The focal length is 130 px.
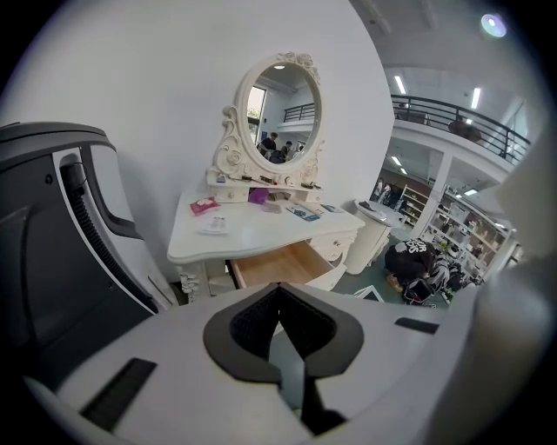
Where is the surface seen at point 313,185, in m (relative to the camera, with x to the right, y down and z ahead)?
(0.242, -0.240, 0.842)

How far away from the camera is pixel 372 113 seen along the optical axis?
0.863 meters

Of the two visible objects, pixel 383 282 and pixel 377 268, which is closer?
pixel 383 282

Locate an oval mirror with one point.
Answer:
(279, 117)

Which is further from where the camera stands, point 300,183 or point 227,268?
point 300,183

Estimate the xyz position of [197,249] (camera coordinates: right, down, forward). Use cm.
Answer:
(-19.1, 6.7, 28.6)

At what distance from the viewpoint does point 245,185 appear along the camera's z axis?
544 mm

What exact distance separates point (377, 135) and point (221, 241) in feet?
5.709

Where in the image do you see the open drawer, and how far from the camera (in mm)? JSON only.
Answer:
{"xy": [277, 264], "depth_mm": 497}

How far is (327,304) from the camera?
0.071m

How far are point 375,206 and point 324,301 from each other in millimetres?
1695

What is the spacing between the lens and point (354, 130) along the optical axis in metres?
0.860

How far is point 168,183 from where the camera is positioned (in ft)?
1.587

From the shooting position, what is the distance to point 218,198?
1.676 feet

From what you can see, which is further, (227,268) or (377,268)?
(377,268)

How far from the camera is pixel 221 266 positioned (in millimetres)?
384

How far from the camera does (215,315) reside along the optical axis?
0.201 feet

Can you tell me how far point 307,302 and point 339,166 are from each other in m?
1.140

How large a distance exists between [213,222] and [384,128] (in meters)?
1.947
